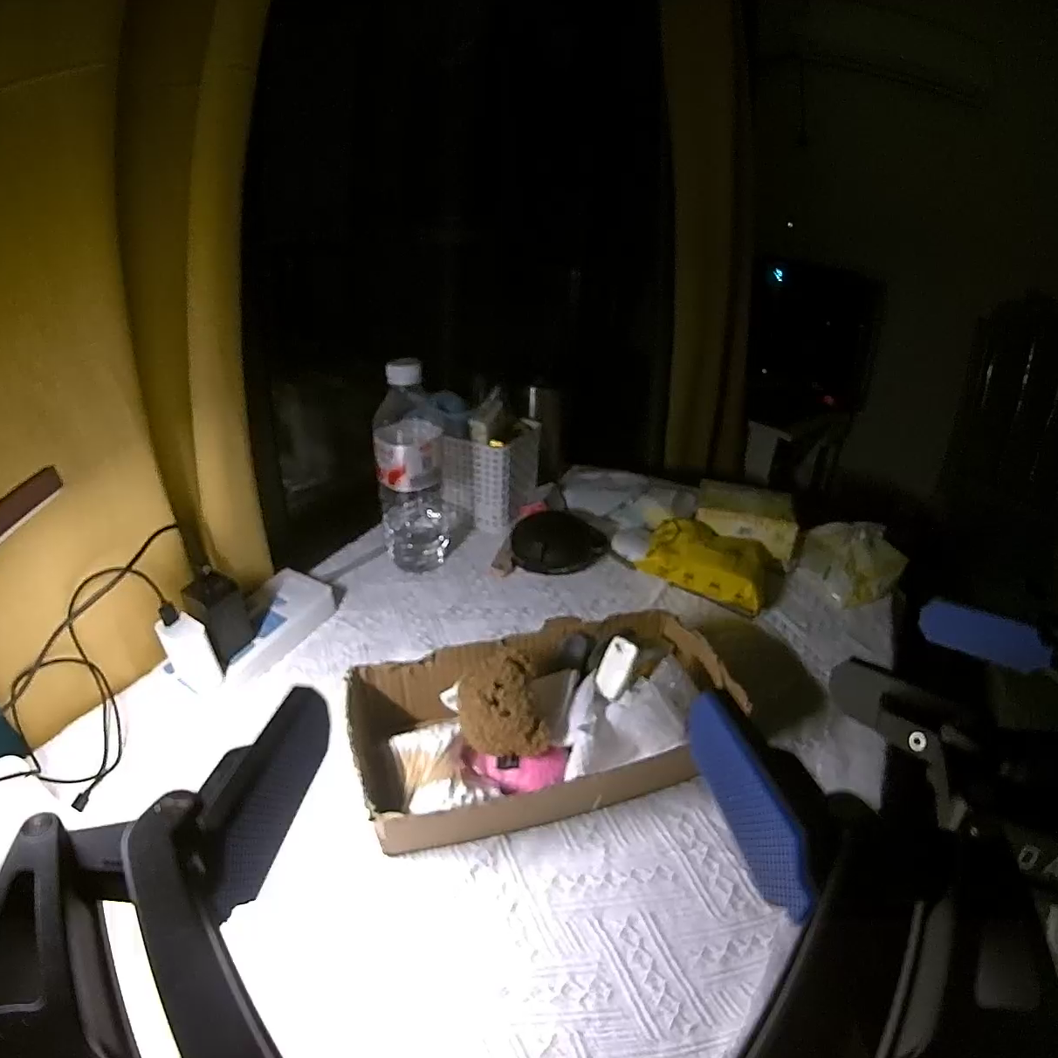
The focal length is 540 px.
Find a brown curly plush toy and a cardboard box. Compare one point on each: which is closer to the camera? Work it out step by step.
Brown curly plush toy: pixel (501, 722), depth ≈ 32.9 cm
Cardboard box: pixel (389, 698), depth ≈ 38.4 cm
Comparison: 32.9 < 38.4
Answer: brown curly plush toy
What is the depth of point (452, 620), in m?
0.514
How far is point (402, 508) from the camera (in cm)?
53.3
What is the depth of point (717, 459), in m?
1.075
